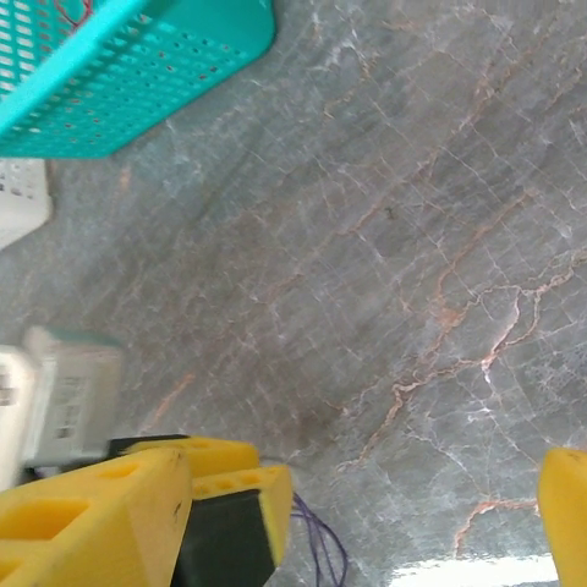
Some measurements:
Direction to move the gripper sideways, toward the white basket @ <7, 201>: left.
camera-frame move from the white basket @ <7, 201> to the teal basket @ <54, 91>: 13.3 centimetres right, 2.7 centimetres up and 14.7 centimetres back
